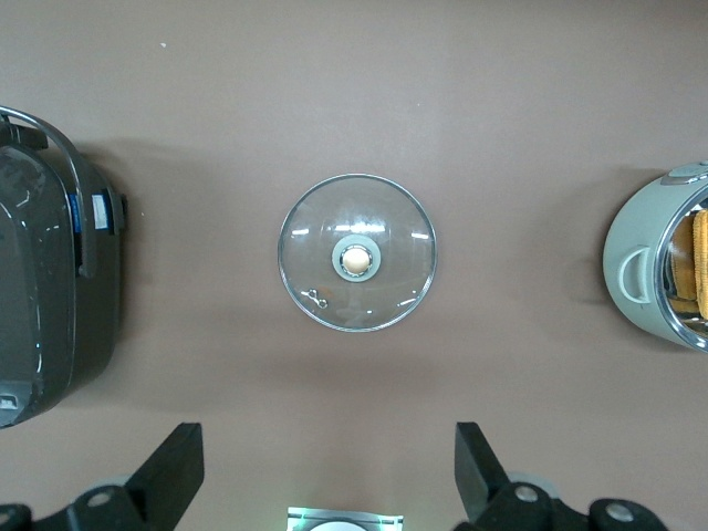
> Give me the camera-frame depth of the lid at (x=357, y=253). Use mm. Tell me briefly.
Somewhere near 611 millimetres.
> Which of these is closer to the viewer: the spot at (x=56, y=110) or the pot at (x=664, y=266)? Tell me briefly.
The pot at (x=664, y=266) sits closer.
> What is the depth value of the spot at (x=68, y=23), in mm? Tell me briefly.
It's roughly 604 millimetres from the lens.
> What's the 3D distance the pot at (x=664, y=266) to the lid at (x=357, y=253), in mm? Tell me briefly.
Looks like 395 millimetres.
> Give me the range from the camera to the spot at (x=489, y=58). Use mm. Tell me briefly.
Depth: 605 millimetres.
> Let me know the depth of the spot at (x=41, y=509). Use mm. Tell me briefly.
Around 722 millimetres.
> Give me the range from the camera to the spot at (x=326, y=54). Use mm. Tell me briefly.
About 607 millimetres.
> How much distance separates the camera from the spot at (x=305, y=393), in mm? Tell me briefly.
The spot at (x=305, y=393) sits about 686 millimetres away.
